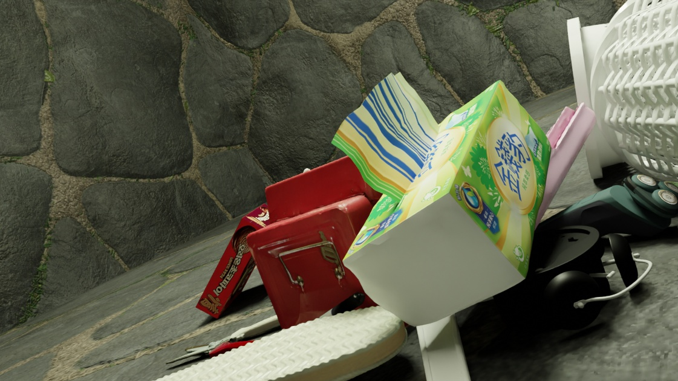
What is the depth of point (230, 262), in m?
0.842
